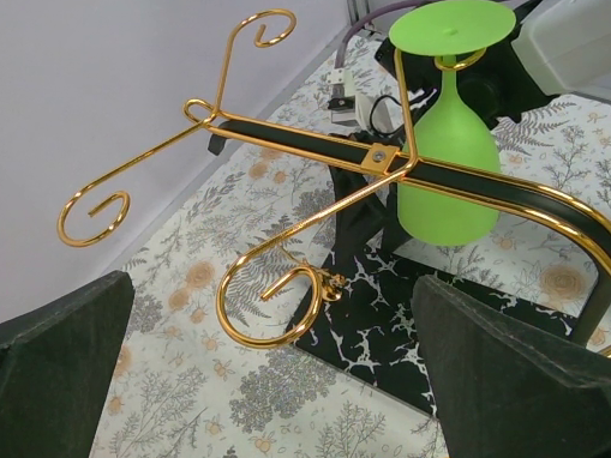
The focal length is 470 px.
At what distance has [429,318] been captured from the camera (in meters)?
0.137

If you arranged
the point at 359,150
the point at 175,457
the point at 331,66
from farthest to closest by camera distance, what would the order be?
the point at 331,66, the point at 175,457, the point at 359,150

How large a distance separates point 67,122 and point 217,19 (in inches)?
9.64

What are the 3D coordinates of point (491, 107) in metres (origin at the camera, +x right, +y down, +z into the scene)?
(0.139, -0.091, 0.355)

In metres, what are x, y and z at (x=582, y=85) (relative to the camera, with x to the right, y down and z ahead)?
(0.180, -0.093, 0.310)

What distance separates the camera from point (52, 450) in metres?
0.096

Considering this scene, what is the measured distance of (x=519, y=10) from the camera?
33.7 centimetres

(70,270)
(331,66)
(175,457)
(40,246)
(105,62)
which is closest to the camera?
(175,457)

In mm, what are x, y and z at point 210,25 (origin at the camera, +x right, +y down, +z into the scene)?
(-128, -274, 616)

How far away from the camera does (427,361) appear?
139 mm

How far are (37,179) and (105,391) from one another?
49.1 cm

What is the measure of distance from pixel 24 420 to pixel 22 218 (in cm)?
53.7

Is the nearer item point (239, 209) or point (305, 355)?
point (305, 355)

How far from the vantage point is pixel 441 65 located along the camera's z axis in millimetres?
315

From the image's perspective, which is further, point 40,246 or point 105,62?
point 40,246

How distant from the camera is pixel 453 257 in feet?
1.718

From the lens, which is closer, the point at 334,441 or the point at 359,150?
the point at 359,150

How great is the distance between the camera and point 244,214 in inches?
25.02

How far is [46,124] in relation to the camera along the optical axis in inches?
20.02

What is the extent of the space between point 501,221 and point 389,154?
32.0cm

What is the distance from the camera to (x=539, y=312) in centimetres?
45.1

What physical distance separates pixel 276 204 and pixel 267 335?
0.183m

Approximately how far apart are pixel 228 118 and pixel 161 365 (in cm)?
34.4
